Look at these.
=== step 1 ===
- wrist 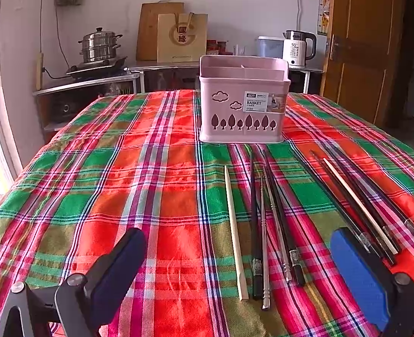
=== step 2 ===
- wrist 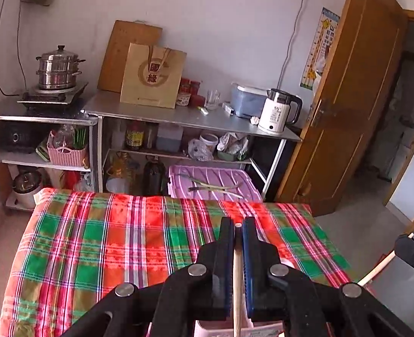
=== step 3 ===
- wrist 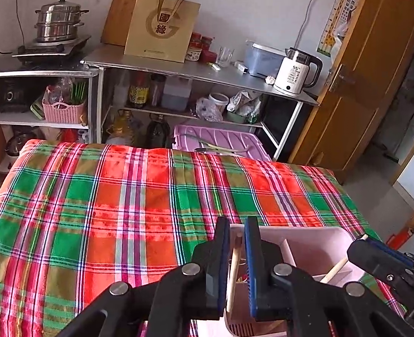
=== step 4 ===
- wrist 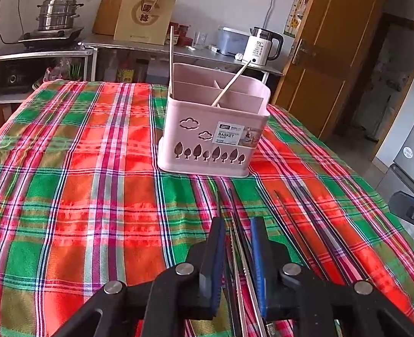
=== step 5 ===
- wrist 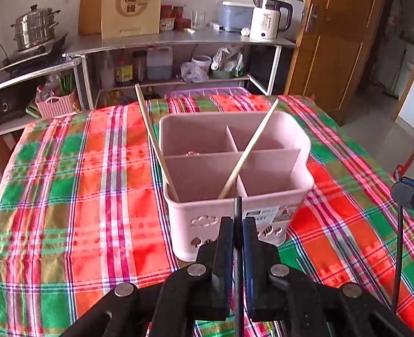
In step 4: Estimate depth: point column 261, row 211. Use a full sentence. Point column 261, row 211 has a depth from the camera of 31.8 centimetres.
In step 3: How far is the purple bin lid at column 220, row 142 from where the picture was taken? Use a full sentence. From where the picture was taken, the purple bin lid at column 220, row 142 is about 133.9 centimetres away.
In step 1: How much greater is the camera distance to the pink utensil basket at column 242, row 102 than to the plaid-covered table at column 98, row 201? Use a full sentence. Behind the plaid-covered table at column 98, row 201, at a greater camera distance, sits the pink utensil basket at column 242, row 102, by 10.1 centimetres.
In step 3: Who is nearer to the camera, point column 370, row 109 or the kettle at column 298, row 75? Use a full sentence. Between point column 370, row 109 and the kettle at column 298, row 75, the one closer to the camera is the kettle at column 298, row 75.
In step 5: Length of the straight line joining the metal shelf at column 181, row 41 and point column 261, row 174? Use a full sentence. The metal shelf at column 181, row 41 and point column 261, row 174 sit about 95.9 centimetres from each other.
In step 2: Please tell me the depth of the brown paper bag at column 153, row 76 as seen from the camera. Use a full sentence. The photo places the brown paper bag at column 153, row 76 at a depth of 113.9 centimetres.
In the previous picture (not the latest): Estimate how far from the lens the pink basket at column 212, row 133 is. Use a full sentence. The depth of the pink basket at column 212, row 133 is 32.3 centimetres.
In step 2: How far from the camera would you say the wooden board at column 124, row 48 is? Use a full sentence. Seen from the camera, the wooden board at column 124, row 48 lies at a depth of 121.6 centimetres.
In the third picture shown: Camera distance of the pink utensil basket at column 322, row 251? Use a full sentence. The distance from the camera to the pink utensil basket at column 322, row 251 is 23.2 centimetres.
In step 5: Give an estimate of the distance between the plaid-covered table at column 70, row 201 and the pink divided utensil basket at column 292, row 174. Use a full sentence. The vector from the plaid-covered table at column 70, row 201 to the pink divided utensil basket at column 292, row 174 has a length of 31.6 centimetres.
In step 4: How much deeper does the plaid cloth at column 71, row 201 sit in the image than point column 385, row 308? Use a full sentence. The plaid cloth at column 71, row 201 sits deeper in the scene than point column 385, row 308, by 20.6 centimetres.
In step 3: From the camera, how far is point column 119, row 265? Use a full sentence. From where the picture was taken, point column 119, row 265 is about 27.5 centimetres away.
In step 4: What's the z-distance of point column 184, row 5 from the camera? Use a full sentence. Along the camera's viewing axis, point column 184, row 5 is 132.1 centimetres out.
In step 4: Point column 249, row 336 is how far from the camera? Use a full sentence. Seen from the camera, point column 249, row 336 lies at a depth of 17.3 centimetres.
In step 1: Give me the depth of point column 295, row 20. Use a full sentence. The photo places point column 295, row 20 at a depth of 147.9 centimetres.
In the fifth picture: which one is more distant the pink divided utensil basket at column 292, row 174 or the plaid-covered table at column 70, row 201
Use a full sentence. When the pink divided utensil basket at column 292, row 174 and the plaid-covered table at column 70, row 201 are compared by camera distance, the farther is the plaid-covered table.
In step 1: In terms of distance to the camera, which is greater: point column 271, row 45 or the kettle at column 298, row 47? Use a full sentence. Looking at point column 271, row 45 and the kettle at column 298, row 47, the one further back is point column 271, row 45.
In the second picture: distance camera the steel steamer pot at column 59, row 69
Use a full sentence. The estimated depth of the steel steamer pot at column 59, row 69 from the camera is 94.6 centimetres.
